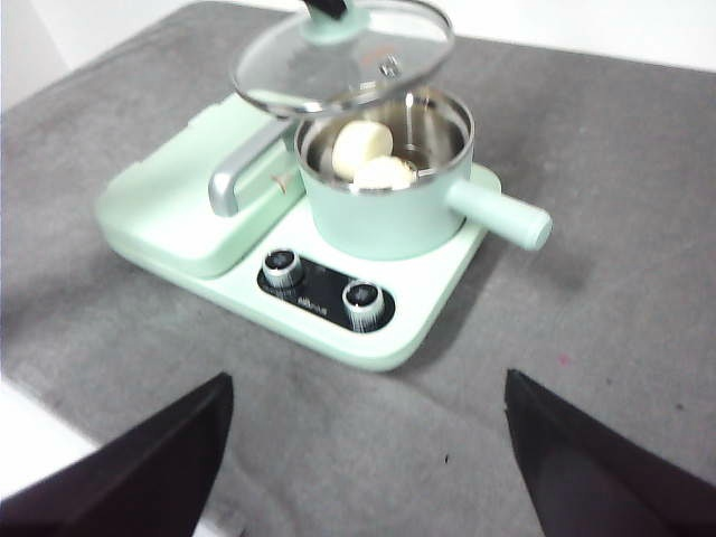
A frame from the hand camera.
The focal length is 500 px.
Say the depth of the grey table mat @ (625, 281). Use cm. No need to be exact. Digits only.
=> 48
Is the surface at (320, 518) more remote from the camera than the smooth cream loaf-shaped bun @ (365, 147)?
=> no
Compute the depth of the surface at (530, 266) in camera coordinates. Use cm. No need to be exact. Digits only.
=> 50
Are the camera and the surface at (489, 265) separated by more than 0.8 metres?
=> no
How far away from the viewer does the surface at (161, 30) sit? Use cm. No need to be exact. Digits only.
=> 99
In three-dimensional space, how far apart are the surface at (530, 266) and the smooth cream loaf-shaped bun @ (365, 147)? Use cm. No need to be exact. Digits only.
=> 20
